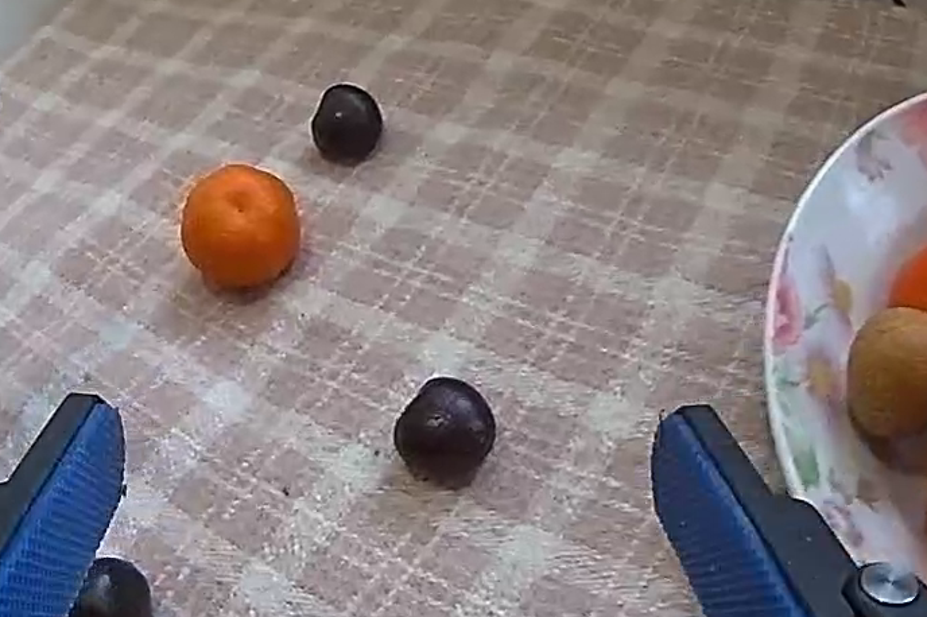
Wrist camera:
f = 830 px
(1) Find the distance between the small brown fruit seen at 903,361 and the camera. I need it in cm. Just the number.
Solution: 14
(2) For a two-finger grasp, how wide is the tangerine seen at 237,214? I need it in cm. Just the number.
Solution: 4
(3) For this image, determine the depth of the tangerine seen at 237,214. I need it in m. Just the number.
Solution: 0.24
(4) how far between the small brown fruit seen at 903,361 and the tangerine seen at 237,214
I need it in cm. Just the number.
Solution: 18
